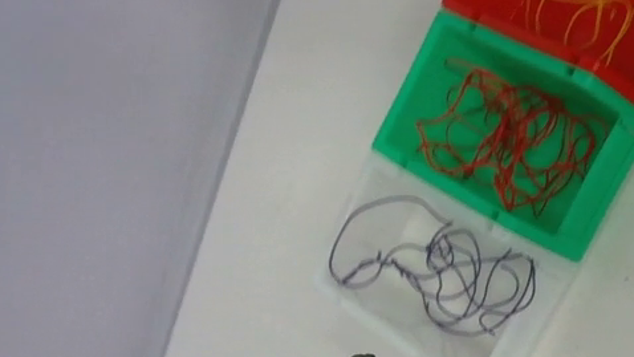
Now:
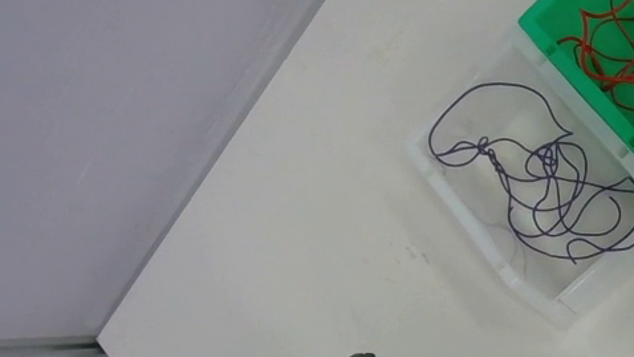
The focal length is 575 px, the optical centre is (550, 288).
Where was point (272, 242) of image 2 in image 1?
out of view
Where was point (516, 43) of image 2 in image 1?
[376, 165]
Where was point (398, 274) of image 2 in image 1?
out of view
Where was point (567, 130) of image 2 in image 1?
[446, 222]
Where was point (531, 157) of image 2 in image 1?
[430, 253]
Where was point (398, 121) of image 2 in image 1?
[309, 261]
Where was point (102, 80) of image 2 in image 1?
[35, 314]
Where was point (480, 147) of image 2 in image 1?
[382, 260]
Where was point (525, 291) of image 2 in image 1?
out of view
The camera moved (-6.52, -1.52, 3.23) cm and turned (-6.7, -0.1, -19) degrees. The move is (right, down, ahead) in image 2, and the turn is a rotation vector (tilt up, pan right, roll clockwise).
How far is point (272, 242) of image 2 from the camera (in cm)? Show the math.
Same point in image 1: out of view, so can't triangulate
Depth ≈ 55.8 cm
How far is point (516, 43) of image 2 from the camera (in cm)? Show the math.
Same point in image 1: (376, 165)
Lens distortion: small
Corrected for the turn = (376, 165) rotated by (6.7, 0.1, 19) degrees = (433, 41)
Parallax in x = 433 - 516 = -83 px
Pixels from centre = 433 - 550 = -117 px
Depth = (focal length · move right - pixels from centre · move ahead) / parallax = (575 · (-6.52) - (-117) · 3.23) / (-83) = (-3749 - (-377.91)) / (-83) = -3371.09 / (-83) = 40.6 cm
